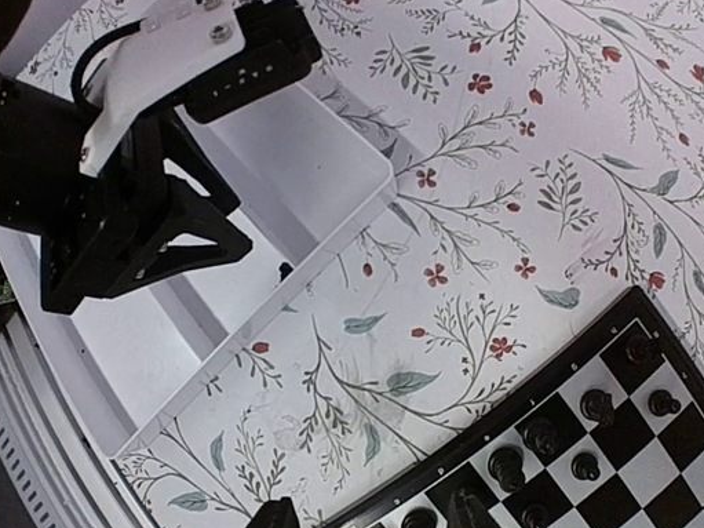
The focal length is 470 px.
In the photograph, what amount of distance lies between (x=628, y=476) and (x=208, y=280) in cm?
29.3

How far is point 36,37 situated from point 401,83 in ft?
1.437

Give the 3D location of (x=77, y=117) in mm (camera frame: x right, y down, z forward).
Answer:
(-105, -56, 153)

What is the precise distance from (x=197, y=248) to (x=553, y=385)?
0.203 metres

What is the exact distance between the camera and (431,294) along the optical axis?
0.279 metres

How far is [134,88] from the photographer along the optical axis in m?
0.140

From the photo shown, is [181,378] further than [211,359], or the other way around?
[181,378]

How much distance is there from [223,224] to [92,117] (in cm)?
7.7

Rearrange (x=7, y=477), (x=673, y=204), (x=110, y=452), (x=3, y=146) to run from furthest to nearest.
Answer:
1. (x=7, y=477)
2. (x=110, y=452)
3. (x=673, y=204)
4. (x=3, y=146)

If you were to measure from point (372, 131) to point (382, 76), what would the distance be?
0.044 metres

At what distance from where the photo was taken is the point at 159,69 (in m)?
0.139

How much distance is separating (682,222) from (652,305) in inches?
2.64

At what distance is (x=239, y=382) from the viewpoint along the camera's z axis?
0.963 ft

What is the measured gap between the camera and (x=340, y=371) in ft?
0.924

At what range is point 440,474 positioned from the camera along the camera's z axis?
24.3 centimetres

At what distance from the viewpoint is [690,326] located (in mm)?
241

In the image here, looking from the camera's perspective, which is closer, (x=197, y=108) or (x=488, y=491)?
(x=197, y=108)

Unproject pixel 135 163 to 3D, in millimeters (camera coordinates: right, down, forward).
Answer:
(-79, -37, 158)

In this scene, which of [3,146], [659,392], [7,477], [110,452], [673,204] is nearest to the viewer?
[3,146]

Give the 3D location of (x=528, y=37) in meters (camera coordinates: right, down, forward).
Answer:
(0.126, -0.164, 0.296)

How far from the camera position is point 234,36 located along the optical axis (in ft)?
0.445

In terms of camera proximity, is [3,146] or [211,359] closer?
[3,146]

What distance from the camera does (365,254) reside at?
11.46 inches
